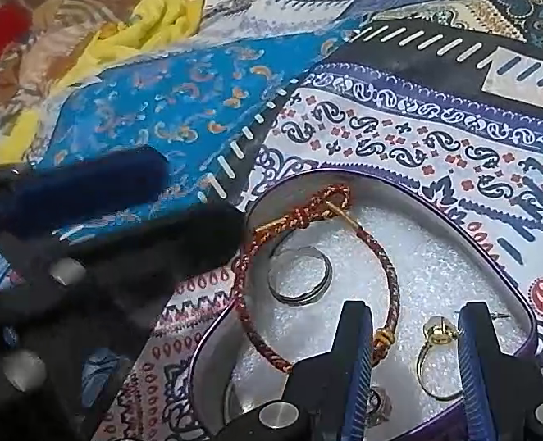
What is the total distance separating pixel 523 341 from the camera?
0.395 feet

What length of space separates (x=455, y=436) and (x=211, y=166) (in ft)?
0.543

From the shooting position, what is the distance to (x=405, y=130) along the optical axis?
216 millimetres

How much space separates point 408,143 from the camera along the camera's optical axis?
0.691 ft

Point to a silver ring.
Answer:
[301,276]

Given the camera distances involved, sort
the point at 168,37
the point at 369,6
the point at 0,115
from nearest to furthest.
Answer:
the point at 369,6
the point at 168,37
the point at 0,115

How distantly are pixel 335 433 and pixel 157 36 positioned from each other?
637 millimetres

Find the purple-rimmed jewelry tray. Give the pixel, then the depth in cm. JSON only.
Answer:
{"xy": [527, 325], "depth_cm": 12.2}

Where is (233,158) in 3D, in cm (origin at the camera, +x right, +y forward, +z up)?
(-1.9, 24.1, 2.9)

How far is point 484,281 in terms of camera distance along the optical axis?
0.140m

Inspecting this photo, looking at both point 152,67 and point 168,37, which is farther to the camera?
point 168,37

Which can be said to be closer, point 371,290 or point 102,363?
point 371,290

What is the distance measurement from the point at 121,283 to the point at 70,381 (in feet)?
0.085

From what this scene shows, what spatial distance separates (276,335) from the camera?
0.159m

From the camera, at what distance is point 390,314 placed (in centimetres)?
14.9

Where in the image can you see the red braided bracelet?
(326, 211)

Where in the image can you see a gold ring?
[438,358]

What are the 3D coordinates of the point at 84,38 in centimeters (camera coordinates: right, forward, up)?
(-37.6, 89.0, 33.3)

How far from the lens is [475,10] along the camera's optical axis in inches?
9.19

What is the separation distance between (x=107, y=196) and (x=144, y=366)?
0.089 meters

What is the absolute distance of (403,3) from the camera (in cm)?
37.4
